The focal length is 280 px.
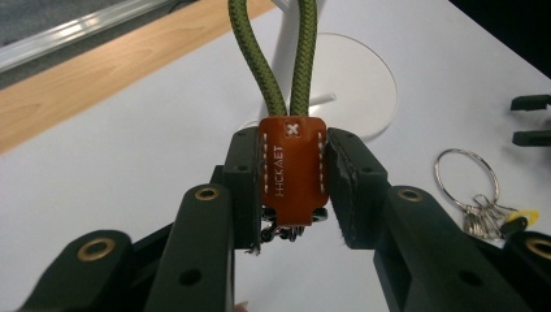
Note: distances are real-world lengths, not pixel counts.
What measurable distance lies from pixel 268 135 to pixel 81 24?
1.33m

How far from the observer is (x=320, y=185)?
0.11 metres

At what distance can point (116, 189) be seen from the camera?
0.921 feet

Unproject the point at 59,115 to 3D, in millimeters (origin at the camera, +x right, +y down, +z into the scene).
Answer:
(-246, -46, 319)

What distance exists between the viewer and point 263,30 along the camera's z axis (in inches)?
15.69

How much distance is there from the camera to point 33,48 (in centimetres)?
100.7

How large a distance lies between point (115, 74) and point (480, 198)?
49.1 centimetres

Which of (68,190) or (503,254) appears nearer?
(503,254)

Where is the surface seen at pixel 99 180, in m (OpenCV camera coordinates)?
(-0.176, 0.025, 0.281)

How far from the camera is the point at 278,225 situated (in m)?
0.10

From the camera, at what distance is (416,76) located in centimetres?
42.3

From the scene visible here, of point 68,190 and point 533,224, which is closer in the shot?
point 68,190

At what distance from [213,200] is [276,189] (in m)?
0.04

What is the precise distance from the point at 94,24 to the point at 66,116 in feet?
3.36

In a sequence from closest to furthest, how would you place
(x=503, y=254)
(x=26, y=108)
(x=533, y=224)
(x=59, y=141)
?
1. (x=503, y=254)
2. (x=59, y=141)
3. (x=26, y=108)
4. (x=533, y=224)

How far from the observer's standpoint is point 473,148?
39.0 cm

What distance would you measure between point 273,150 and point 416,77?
40.0 centimetres

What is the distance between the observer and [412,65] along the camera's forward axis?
1.408ft

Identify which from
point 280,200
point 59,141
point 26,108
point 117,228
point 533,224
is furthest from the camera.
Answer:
point 533,224

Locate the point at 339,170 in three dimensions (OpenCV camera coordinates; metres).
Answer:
(0.021, 0.005, 0.091)

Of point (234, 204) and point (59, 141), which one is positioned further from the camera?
point (59, 141)

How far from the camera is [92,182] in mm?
279

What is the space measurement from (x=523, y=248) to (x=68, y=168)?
1.115 ft
